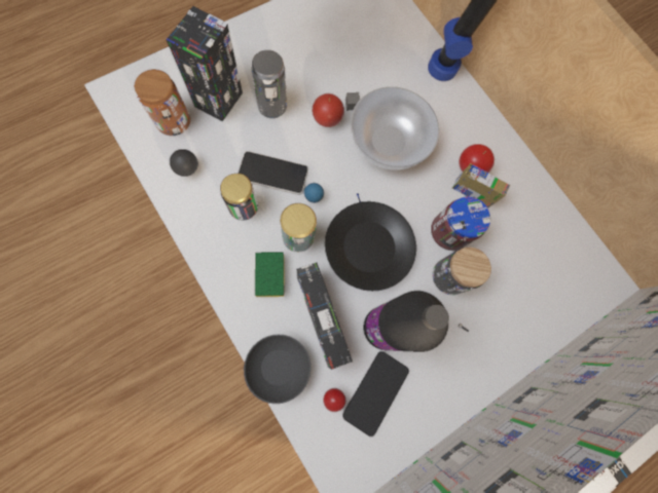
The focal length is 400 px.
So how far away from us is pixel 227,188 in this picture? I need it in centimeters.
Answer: 72.8 centimetres
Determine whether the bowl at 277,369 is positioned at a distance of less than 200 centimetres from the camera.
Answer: yep
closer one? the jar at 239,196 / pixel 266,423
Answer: the jar at 239,196
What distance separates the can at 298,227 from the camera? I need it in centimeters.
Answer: 70.8 centimetres
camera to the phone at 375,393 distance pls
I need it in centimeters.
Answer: 75.9 centimetres
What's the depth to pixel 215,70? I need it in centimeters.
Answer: 74.4 centimetres
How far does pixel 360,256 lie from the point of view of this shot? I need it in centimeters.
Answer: 82.6 centimetres
